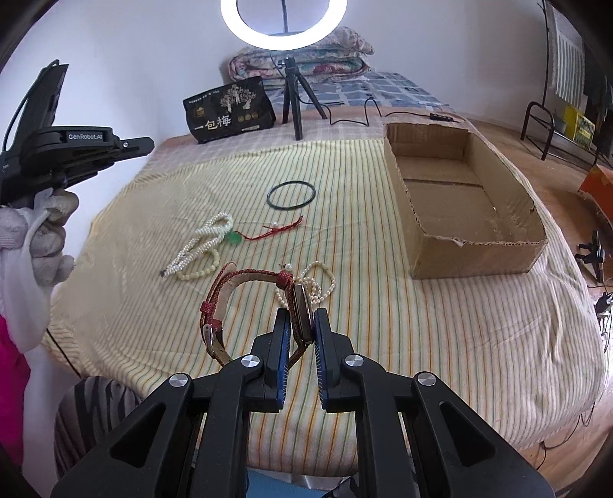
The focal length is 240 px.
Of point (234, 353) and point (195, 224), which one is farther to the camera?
point (195, 224)

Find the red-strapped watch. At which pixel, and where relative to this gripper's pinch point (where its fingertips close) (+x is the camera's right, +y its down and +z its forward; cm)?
[301,318], offset (-0.1, -0.6, -2.0)

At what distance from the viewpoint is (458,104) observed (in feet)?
4.03

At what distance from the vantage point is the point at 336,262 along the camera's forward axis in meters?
0.25

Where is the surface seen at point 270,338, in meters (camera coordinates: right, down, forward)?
(-0.013, 0.035, 0.094)

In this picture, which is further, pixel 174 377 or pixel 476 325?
pixel 476 325

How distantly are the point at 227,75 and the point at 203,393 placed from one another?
4.711 ft

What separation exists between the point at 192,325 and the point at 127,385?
0.11 meters

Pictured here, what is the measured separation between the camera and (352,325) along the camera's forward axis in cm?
20.1

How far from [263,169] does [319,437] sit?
39.5 cm

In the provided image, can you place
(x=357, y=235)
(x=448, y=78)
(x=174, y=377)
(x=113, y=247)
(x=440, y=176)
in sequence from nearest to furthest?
1. (x=174, y=377)
2. (x=357, y=235)
3. (x=440, y=176)
4. (x=113, y=247)
5. (x=448, y=78)

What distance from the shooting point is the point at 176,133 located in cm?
70.1

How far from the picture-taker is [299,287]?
0.11 metres

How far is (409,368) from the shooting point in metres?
0.17

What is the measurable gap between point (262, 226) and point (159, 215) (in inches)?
8.78

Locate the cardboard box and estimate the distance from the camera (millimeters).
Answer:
(479, 245), 155 millimeters

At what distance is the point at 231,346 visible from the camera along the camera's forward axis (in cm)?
20.6

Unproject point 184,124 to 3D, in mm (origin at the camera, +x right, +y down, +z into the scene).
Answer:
(-455, -510, 737)

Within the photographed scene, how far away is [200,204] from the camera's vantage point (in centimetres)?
36.2
